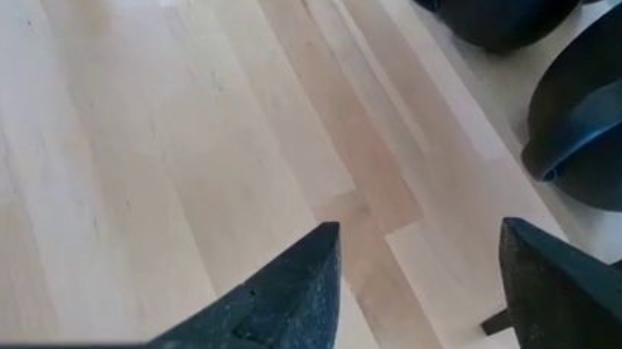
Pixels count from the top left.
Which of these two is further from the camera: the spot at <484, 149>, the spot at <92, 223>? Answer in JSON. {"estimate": "spot at <484, 149>"}
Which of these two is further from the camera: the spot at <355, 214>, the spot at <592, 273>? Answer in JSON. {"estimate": "spot at <355, 214>"}
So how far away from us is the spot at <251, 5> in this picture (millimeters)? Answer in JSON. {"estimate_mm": 510}
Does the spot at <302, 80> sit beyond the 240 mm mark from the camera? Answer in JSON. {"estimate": true}
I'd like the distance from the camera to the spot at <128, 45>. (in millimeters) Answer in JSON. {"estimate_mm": 453}
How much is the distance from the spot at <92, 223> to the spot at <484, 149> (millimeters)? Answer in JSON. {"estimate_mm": 357}
